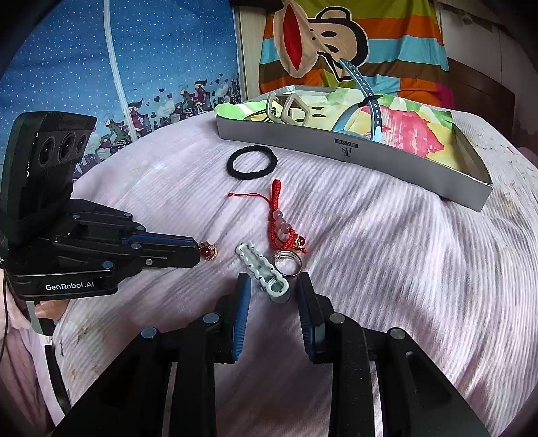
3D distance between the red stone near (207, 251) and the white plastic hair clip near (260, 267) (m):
0.04
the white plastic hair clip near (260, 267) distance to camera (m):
0.13
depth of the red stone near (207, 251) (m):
0.14
